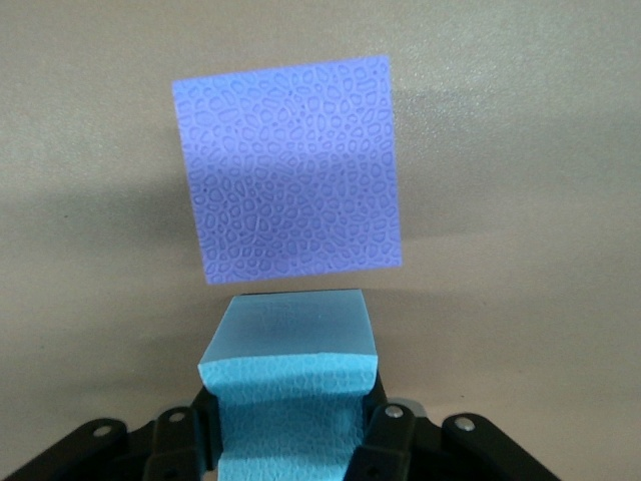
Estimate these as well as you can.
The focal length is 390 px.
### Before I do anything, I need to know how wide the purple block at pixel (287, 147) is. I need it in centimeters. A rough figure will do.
9 cm

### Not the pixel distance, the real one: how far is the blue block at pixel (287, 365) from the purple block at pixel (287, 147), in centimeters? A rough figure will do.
9 cm

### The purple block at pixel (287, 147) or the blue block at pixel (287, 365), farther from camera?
the purple block

